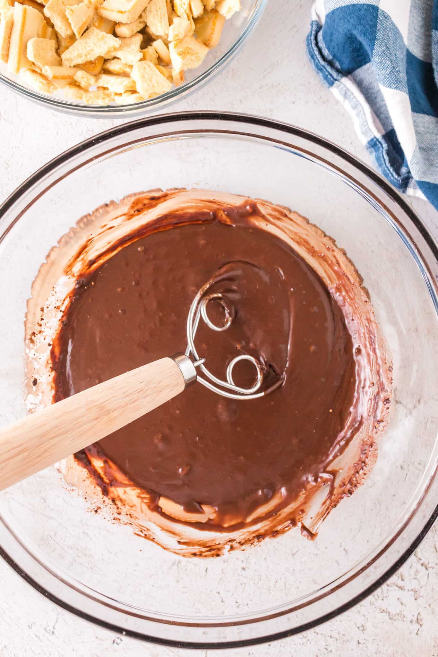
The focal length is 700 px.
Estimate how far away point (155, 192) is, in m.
0.414
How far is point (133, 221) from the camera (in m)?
0.425
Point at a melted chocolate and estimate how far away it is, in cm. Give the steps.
Pixel: (259, 328)
Edge pixels: (133, 236), (299, 493)
Apparent size = sqrt((299 - 133)^2 + (493 - 236)^2) = 306 px
True size: about 18.3 cm
Distance = focal length * true size / apparent size = 700 * 18.3 / 306 = 41.9 cm
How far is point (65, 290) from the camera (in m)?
0.425
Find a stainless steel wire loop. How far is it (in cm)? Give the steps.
Pixel: (200, 361)
Edge pixels: (197, 294), (240, 399)
Apparent size = sqrt((240 - 197)^2 + (399 - 294)^2) = 113 px
True size: about 6.6 cm
Distance = focal length * true size / apparent size = 700 * 6.6 / 113 = 40.9 cm
